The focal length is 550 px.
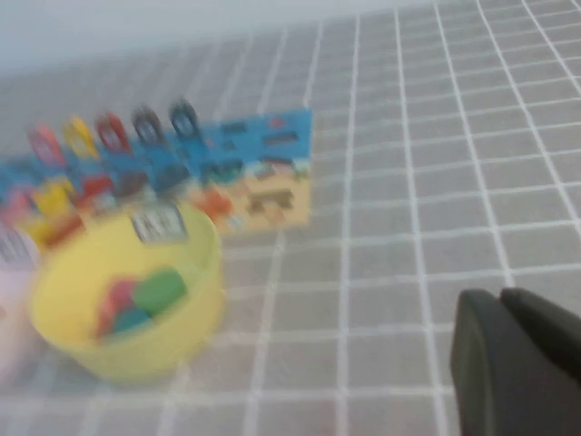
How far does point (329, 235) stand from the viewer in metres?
0.382

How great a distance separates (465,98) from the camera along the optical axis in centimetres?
47.8

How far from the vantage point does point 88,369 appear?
1.062 feet

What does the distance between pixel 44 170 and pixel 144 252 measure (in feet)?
0.728

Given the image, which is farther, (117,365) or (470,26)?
(470,26)

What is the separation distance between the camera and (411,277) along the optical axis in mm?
332

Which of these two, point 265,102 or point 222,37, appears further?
point 222,37

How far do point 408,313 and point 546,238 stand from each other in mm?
97

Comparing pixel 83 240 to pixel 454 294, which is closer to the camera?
pixel 454 294

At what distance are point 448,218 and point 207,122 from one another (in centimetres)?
29.6

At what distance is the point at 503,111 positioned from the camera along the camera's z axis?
0.448 meters

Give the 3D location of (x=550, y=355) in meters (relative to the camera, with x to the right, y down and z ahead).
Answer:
(0.041, 0.020, 0.086)

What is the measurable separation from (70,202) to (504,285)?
364mm

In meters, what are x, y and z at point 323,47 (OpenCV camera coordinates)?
(0.048, -0.209, 0.651)

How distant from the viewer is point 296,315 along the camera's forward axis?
33.2cm

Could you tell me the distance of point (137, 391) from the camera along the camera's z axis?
32.1 centimetres

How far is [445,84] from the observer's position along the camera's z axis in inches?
19.95

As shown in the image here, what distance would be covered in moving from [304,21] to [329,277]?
0.495 meters

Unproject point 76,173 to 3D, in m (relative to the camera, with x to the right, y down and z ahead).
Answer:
(-0.197, -0.049, 0.526)

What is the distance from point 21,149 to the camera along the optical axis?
632 millimetres

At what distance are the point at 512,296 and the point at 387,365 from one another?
19.0 cm

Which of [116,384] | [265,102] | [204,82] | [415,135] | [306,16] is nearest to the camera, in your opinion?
[116,384]

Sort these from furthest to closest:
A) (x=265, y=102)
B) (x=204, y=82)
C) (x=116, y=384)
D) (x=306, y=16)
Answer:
1. (x=306, y=16)
2. (x=204, y=82)
3. (x=265, y=102)
4. (x=116, y=384)
